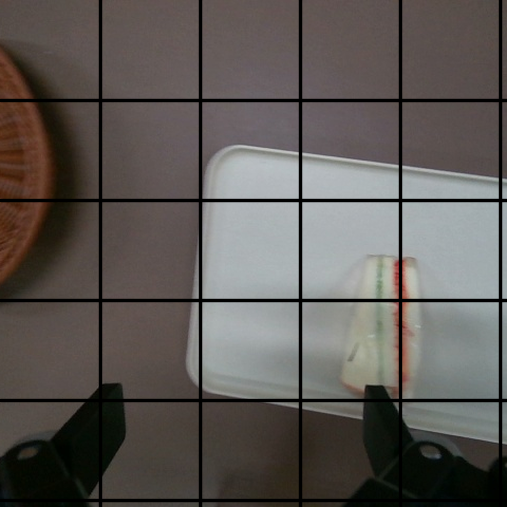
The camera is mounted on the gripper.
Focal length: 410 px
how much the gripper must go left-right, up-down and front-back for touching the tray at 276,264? Right by 1.2 centimetres, up by 0.2 centimetres, forward by 27.1 centimetres
